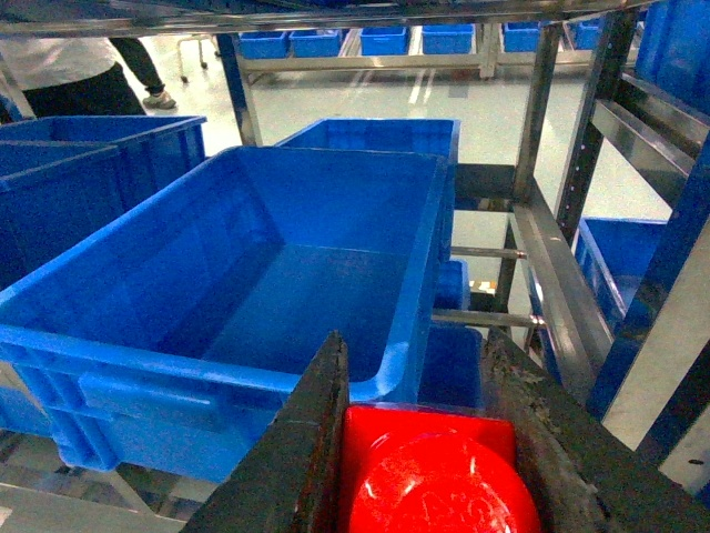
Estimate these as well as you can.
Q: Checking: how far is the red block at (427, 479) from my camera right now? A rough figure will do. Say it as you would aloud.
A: seven centimetres
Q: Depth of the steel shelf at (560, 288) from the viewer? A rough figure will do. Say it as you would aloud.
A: sixty-three centimetres
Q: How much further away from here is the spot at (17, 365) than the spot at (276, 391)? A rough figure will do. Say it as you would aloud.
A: seven centimetres
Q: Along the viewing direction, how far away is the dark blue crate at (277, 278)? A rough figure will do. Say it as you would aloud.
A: sixty-five centimetres
